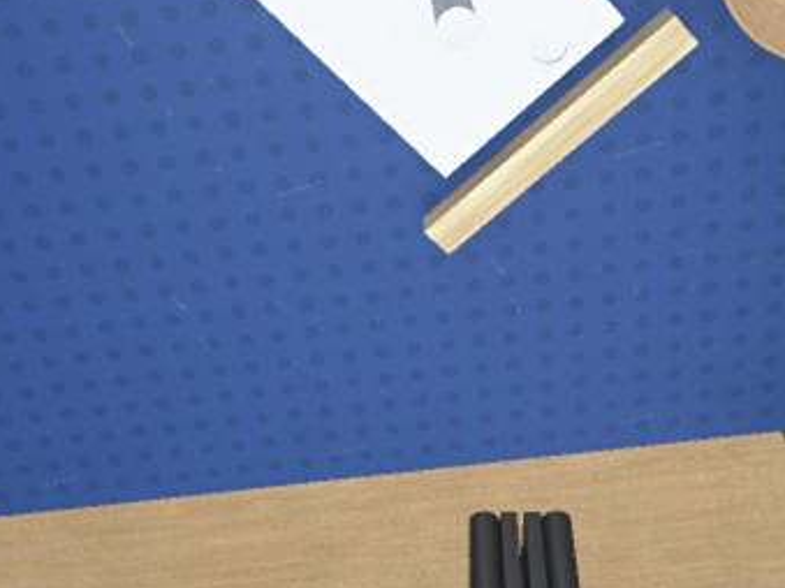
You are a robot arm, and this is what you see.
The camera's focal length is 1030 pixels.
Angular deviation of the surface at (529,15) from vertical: 90°
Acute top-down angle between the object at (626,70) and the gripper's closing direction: 42°
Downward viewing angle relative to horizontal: 58°
